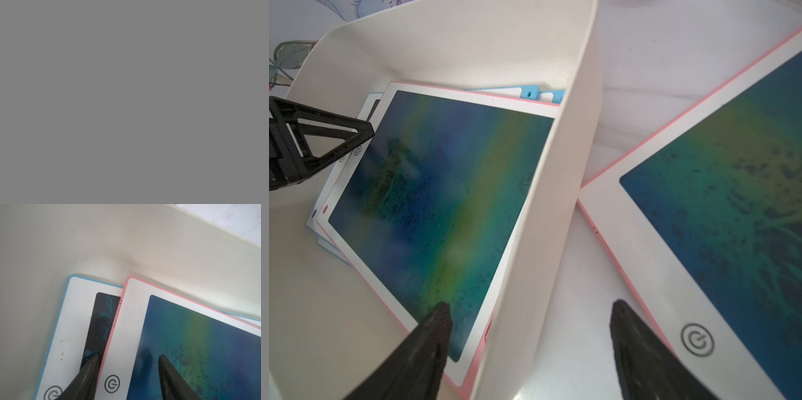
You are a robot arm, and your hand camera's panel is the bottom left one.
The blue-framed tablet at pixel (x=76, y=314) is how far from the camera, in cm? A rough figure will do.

10 centimeters

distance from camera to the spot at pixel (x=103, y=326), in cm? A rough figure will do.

10 centimeters

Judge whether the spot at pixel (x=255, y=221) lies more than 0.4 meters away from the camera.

nope

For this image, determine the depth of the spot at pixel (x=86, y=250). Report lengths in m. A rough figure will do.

0.11 meters

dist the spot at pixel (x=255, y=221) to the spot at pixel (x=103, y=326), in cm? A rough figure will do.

37 centimeters

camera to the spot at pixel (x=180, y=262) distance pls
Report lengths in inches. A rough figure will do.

6 inches

